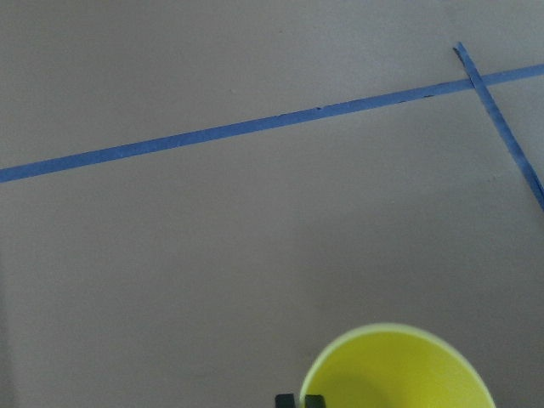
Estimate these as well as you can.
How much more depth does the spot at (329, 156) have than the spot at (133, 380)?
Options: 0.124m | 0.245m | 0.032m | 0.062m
0.062m
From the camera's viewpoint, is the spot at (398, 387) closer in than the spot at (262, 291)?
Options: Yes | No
Yes
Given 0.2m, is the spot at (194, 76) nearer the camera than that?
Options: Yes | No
No
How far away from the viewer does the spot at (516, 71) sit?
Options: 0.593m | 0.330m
0.330m
